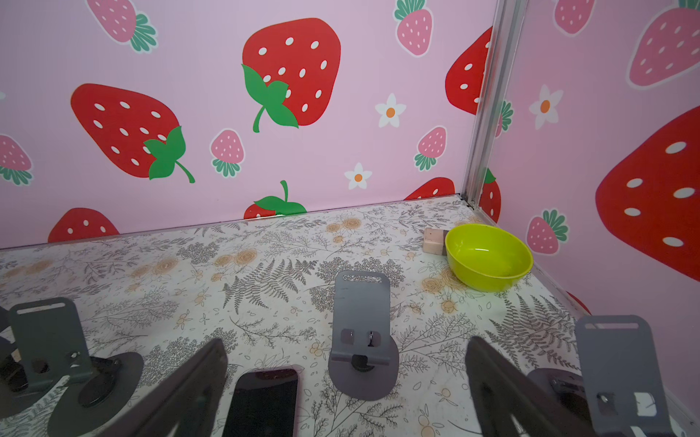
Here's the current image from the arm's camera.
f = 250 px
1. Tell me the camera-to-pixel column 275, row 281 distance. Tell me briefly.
Its depth is about 15.9 in.
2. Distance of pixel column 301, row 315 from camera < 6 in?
No.
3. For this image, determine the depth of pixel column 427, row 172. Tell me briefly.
About 23.2 in from the camera.
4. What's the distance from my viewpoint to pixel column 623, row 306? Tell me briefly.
That's 12.6 in.
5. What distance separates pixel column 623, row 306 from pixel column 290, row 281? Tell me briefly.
18.2 in
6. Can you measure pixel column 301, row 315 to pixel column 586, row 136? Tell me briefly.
approx 18.2 in
